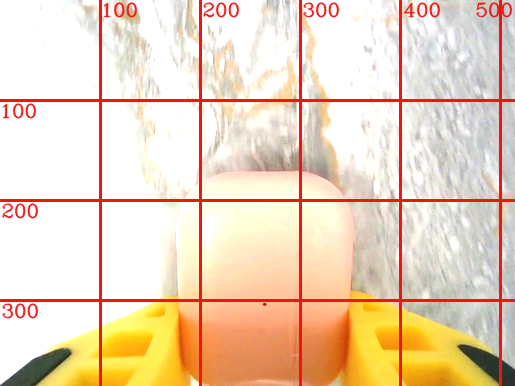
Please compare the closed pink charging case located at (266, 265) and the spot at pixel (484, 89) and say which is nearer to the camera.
The closed pink charging case located at (266, 265) is nearer the lens.
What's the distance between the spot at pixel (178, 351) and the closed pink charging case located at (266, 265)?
It's about 25 mm.
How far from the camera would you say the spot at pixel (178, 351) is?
Close to 62 mm.
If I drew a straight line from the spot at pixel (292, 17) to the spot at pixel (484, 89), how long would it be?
About 62 mm, straight-line.
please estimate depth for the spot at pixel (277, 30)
91 mm or so.
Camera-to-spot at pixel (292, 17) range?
Looks like 91 mm.
